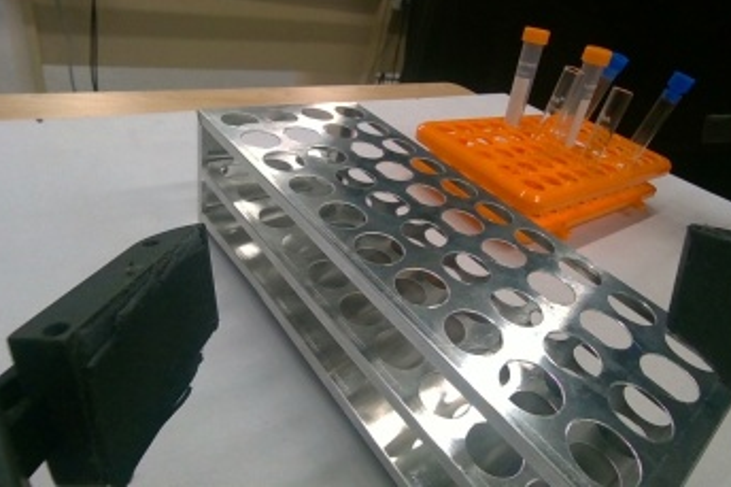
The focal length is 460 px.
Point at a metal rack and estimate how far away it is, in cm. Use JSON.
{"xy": [511, 377], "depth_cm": 13.0}
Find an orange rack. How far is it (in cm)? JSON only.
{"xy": [564, 183], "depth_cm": 33.3}
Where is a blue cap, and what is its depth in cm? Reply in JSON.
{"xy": [619, 60], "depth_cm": 39.7}
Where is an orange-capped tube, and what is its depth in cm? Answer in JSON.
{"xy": [534, 37], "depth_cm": 38.4}
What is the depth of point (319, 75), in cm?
196.8
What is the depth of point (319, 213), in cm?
17.9
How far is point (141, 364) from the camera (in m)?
0.066
